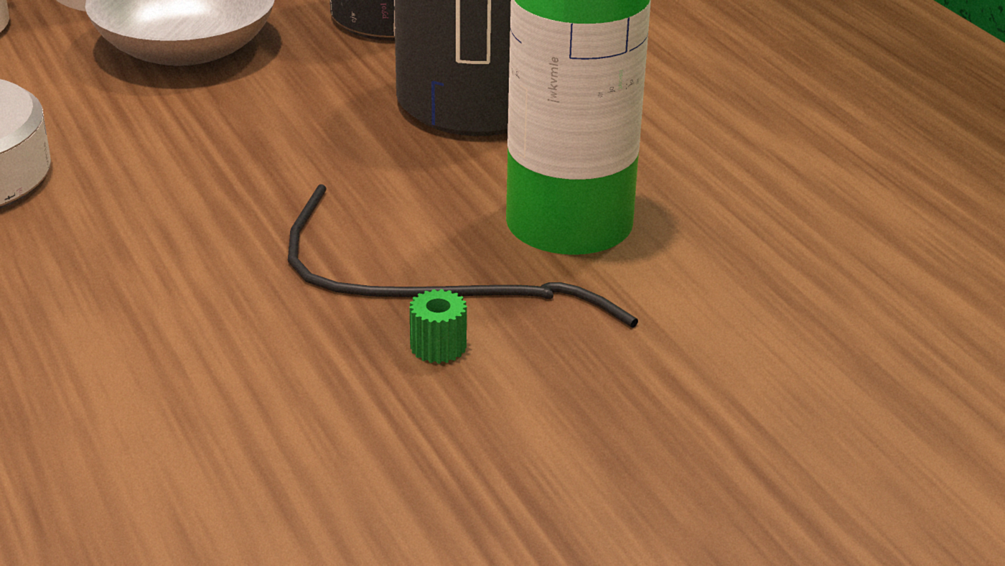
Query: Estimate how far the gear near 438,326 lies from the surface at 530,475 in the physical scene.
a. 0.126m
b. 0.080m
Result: b. 0.080m
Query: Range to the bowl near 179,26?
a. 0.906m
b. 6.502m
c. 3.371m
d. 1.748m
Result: a. 0.906m
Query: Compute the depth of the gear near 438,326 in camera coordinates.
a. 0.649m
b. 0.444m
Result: a. 0.649m
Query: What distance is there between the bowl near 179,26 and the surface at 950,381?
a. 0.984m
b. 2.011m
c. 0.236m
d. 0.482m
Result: d. 0.482m
